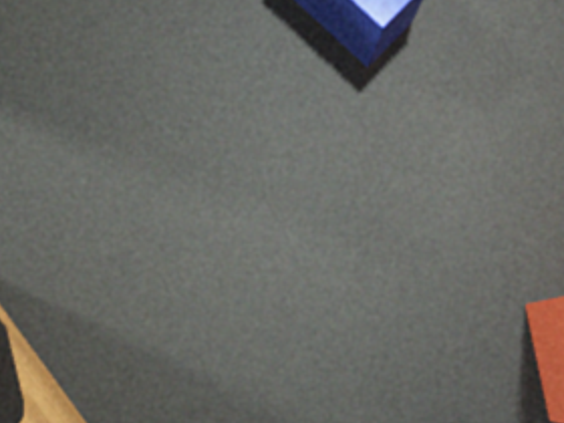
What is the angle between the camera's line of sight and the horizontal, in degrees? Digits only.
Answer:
78
